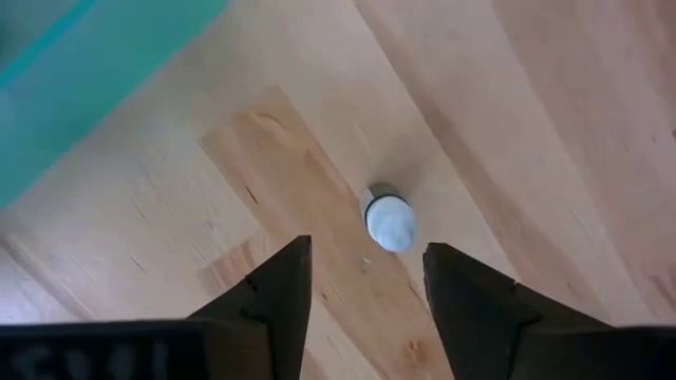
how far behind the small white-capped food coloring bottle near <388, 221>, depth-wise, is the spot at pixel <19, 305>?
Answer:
0.041 metres
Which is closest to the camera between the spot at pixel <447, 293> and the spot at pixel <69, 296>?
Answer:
the spot at pixel <447, 293>
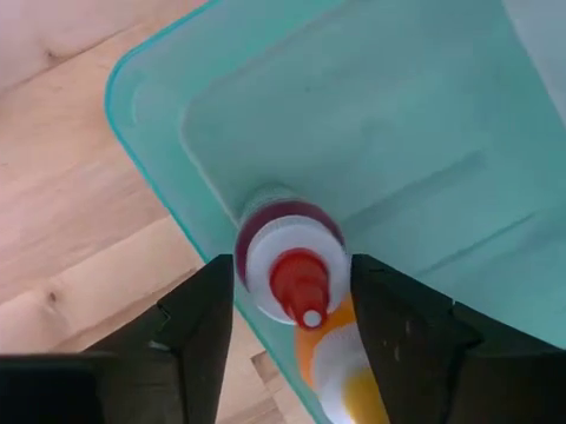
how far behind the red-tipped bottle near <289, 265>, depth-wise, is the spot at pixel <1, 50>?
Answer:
0.080 metres
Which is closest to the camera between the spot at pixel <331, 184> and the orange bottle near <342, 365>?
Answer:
the orange bottle near <342, 365>
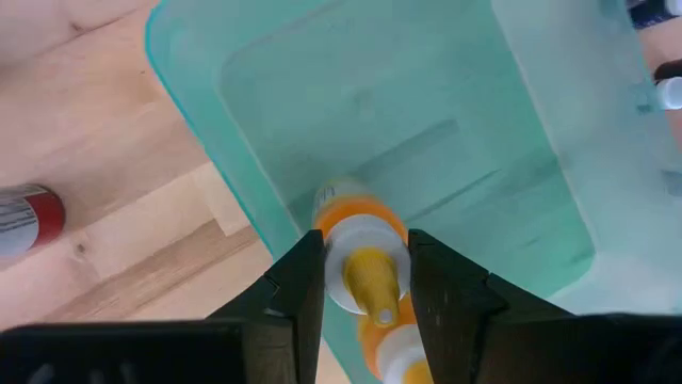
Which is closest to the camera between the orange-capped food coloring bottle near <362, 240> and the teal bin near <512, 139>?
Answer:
the orange-capped food coloring bottle
